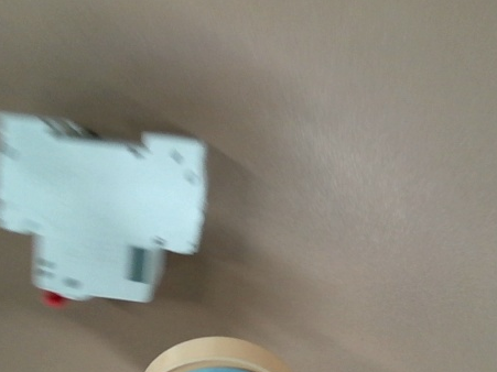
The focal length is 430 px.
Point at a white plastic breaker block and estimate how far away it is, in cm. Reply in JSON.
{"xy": [99, 217], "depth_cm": 16.3}
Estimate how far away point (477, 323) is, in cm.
21.9
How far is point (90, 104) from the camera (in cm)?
18.4
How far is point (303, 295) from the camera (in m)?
0.211
